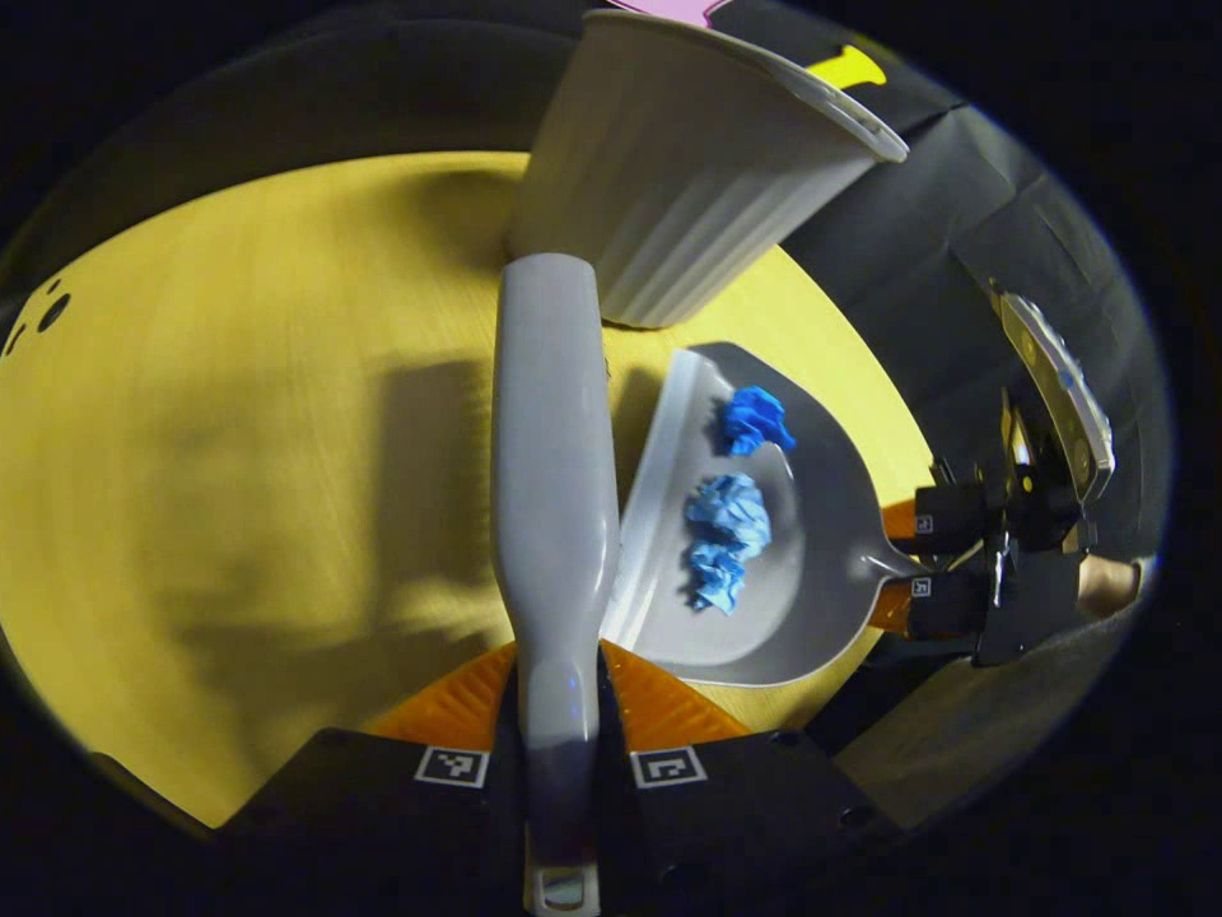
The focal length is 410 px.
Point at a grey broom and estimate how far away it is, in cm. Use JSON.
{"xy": [551, 484], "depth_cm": 9.2}
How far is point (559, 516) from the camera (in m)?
0.091
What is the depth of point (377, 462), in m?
0.183
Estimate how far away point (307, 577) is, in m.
0.159
